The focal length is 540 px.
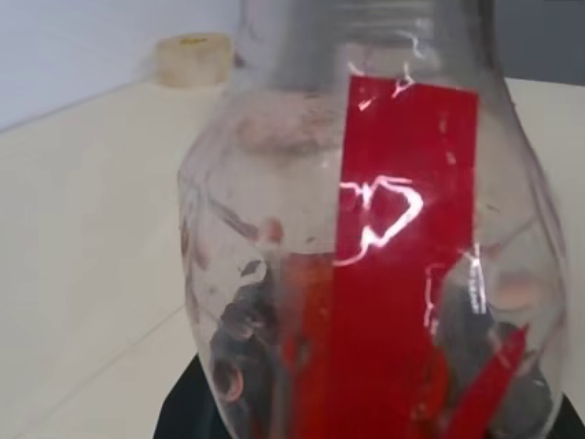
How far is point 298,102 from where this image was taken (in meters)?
0.114

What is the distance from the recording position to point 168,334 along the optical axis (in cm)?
30.9

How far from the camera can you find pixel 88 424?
0.851 ft

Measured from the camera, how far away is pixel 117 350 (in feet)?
0.988

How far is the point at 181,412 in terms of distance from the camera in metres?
0.066

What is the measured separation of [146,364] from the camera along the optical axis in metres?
0.291

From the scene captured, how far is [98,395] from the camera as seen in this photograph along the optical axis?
27.4 centimetres

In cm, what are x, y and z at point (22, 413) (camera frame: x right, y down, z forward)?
(-13.6, 9.8, 26.9)

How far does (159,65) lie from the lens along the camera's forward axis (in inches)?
28.98

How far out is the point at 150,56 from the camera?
2.634 feet
